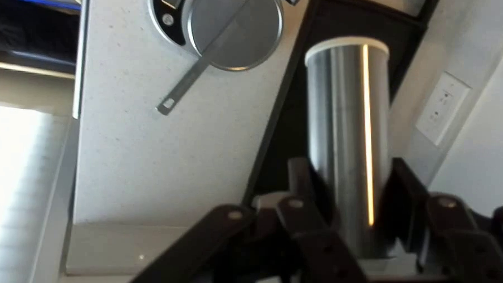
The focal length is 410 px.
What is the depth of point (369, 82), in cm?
15.8
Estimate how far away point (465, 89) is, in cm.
74.2
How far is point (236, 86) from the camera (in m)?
0.696
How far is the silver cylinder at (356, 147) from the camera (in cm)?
15.7
